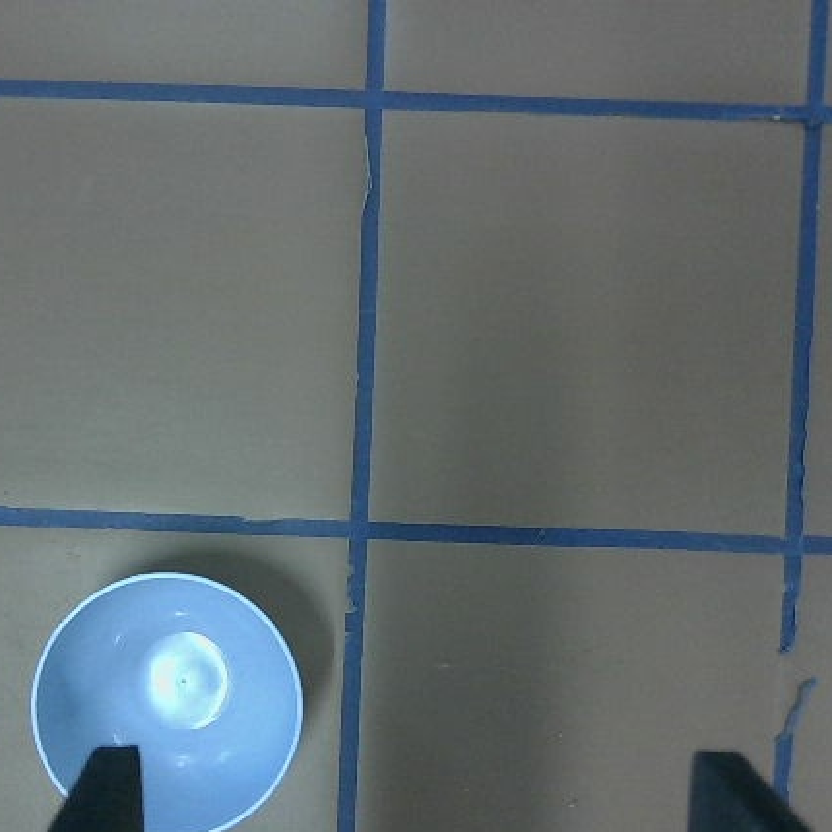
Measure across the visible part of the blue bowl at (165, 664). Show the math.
Actual span ≈ 13.7 cm
Edges: (50, 638), (287, 767)
Apparent span = √((287 − 50)² + (767 − 638)²) = 270 px
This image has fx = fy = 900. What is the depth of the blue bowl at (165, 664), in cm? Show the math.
Distance = focal length × actual span / apparent span = 900 × 13.7 / 270 = 45.7 cm
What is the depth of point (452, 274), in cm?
50.1
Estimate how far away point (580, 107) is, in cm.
49.8
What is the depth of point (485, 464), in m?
0.502
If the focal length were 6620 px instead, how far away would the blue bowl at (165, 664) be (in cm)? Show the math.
Distance = focal length × actual span / apparent span = 6620 × 13.7 / 270 = 335.9 cm
